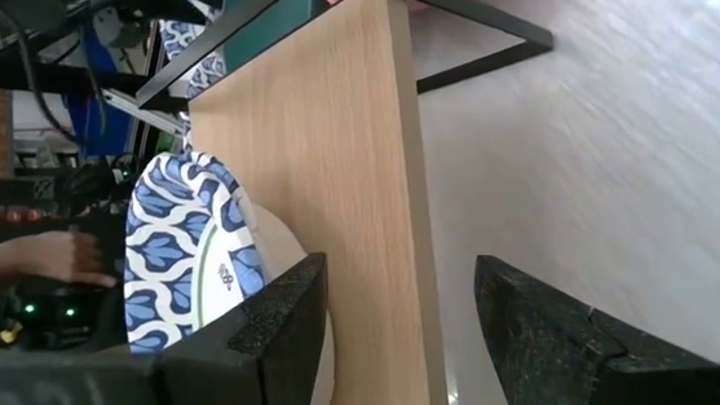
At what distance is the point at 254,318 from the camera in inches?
2.73

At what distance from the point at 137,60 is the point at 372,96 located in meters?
0.74

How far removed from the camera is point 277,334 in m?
0.06

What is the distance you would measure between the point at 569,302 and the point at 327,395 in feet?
0.47

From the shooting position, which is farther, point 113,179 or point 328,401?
point 113,179

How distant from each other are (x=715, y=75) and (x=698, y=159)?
42 mm

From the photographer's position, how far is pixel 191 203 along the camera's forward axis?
8.84 inches

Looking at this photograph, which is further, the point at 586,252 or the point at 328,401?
the point at 586,252

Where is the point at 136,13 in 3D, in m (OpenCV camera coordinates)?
(-0.218, -0.184, 0.403)

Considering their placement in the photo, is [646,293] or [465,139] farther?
[465,139]

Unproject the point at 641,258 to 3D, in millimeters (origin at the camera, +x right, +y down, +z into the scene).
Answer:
(160, 32, 234)

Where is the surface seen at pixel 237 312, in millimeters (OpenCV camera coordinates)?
(-21, 19, 72)

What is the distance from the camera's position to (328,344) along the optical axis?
187 mm

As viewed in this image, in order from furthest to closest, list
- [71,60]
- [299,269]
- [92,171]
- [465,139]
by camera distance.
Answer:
[92,171] > [71,60] > [465,139] > [299,269]

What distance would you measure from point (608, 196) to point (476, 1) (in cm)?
13.9

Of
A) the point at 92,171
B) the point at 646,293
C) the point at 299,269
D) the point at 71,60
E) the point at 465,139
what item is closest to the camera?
the point at 299,269

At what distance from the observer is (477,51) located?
0.993 feet

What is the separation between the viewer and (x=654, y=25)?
0.22 metres

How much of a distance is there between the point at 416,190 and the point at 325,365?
0.09 meters

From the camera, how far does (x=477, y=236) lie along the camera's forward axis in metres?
0.31

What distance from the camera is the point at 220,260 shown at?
0.744 ft

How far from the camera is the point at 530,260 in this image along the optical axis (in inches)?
11.16

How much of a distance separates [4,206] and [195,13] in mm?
532
